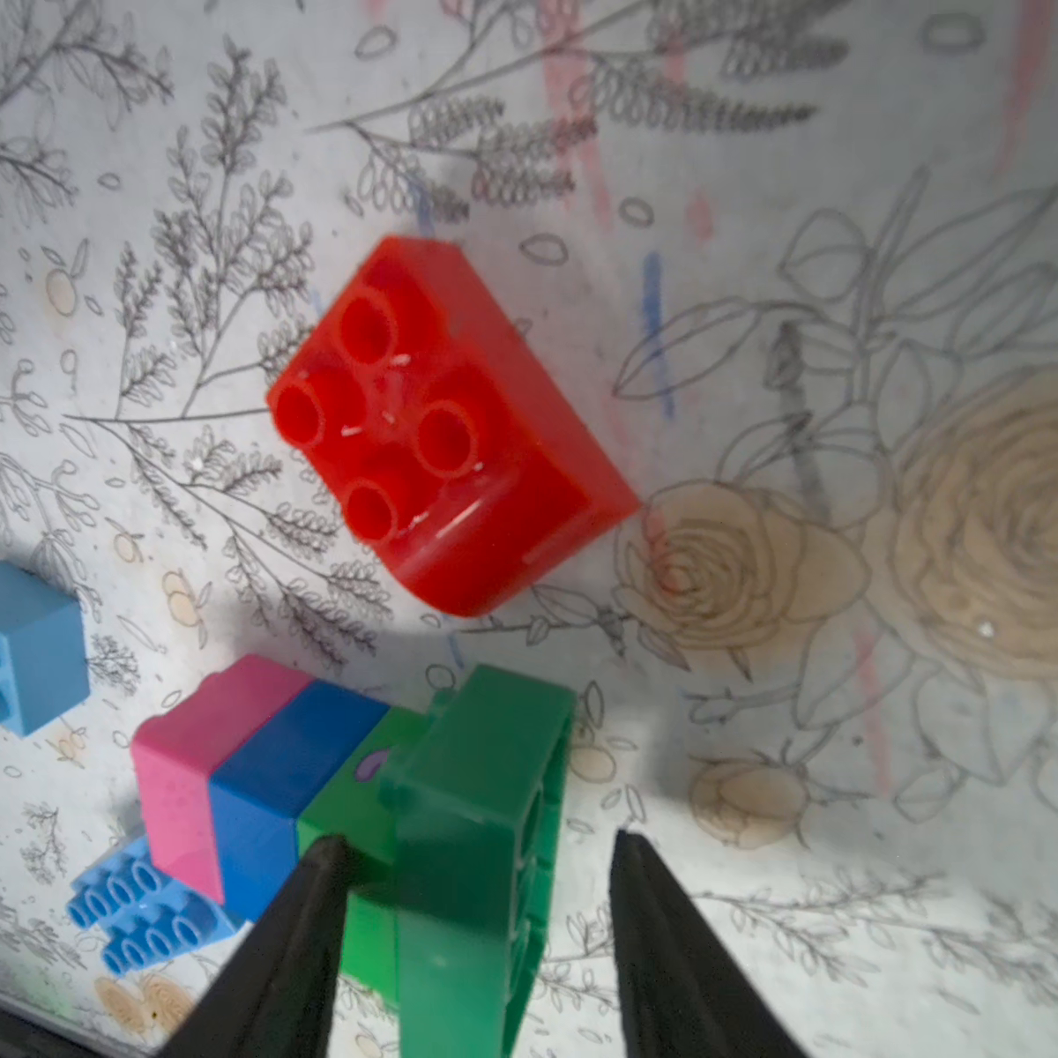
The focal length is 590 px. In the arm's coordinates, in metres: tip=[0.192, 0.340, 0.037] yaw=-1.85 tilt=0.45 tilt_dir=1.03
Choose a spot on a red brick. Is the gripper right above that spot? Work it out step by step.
Red brick: pixel (435, 421)
Where the gripper would land: (481, 867)
Gap right in the image ~ -0.008 m
Gap up in the image ~ 0.066 m
Image right, in the arm's axes = (cos(yaw), sin(yaw)) = (cos(-1.85), sin(-1.85)) = (-0.276, -0.961)
Image up, in the arm's axes = (-sin(yaw), cos(yaw)) = (0.961, -0.276)
Move = gap right * image right + gap up * image up = -0.008 * (-0.276, -0.961) + 0.066 * (0.961, -0.276) = (0.066, -0.011) m
New position = tip + move = (0.192, 0.340) + (0.066, -0.011) = (0.258, 0.329) m
Length of the move = sqrt(0.066**2 + (-0.011)**2) = 0.067 m
Lined up (within 0.02 m)? 0.067 >= 0.02, so no
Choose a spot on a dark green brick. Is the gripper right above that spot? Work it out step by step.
Dark green brick: pixel (483, 807)
Where the gripper would land: (481, 867)
Gap right in the image ~ 0.002 m
Gap up in the image ~ 0.015 m
Image right, in the arm's axes = (cos(yaw), sin(yaw)) = (cos(-1.85), sin(-1.85)) = (-0.276, -0.961)
Image up, in the arm's axes = (-sin(yaw), cos(yaw)) = (0.961, -0.276)
Move = gap right * image right + gap up * image up = 0.002 * (-0.276, -0.961) + 0.015 * (0.961, -0.276) = (0.014, -0.006) m
New position = tip + move = (0.192, 0.340) + (0.014, -0.006) = (0.206, 0.334) m
Length of the move = sqrt(0.014**2 + (-0.006)**2) = 0.015 m
Lined up (within 0.02 m)? 0.015 < 0.02, so yes
